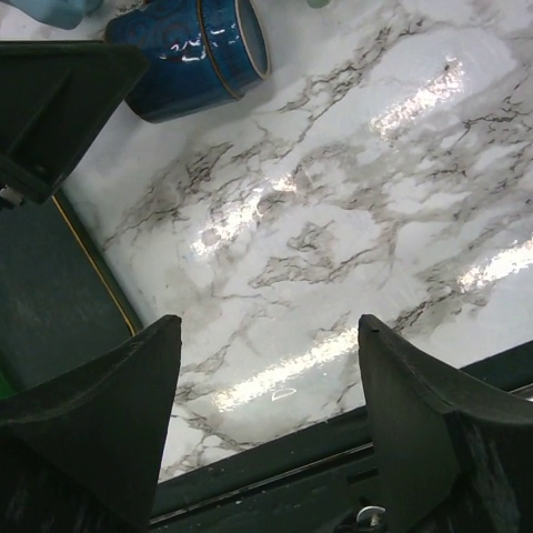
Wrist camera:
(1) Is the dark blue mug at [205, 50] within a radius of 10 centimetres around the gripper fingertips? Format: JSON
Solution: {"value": false}
